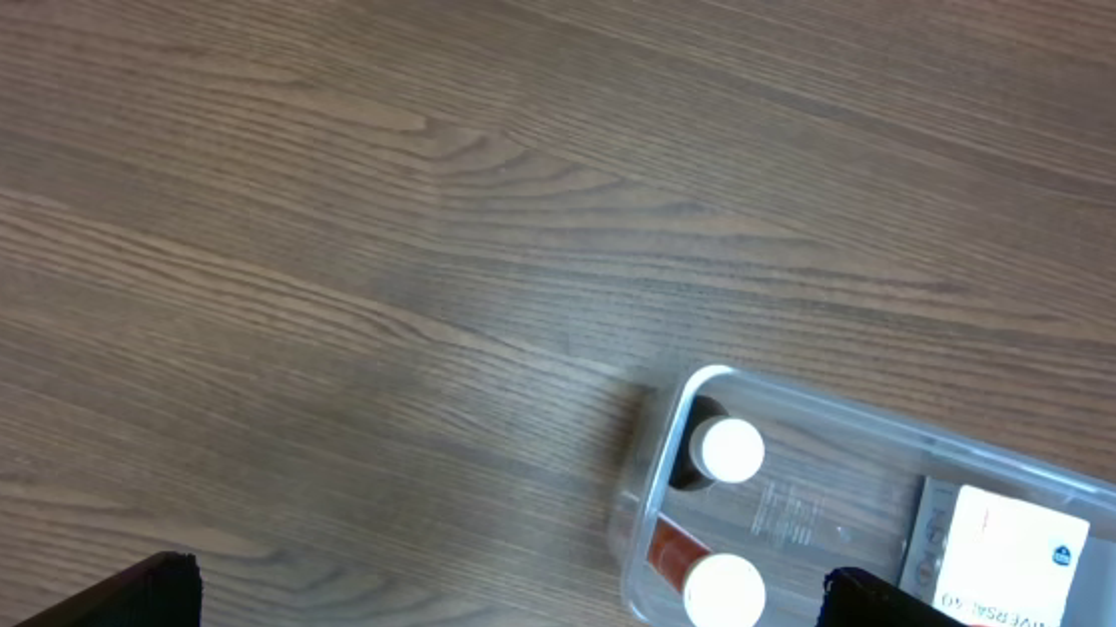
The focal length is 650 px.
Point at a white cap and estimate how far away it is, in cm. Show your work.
Location: (725, 590)
Edge pixels: (683, 596), (765, 596)
Size in pixels = 765 − 683 = 82 px
Actual size ≈ 3.4 cm
Depth = focal length × actual size / size in pixels = 650 × 3.4 / 82 = 27.0 cm
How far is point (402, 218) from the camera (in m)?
0.407
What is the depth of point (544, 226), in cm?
41.2
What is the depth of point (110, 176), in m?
0.397
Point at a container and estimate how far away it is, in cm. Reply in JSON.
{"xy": [845, 500], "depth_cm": 41.6}
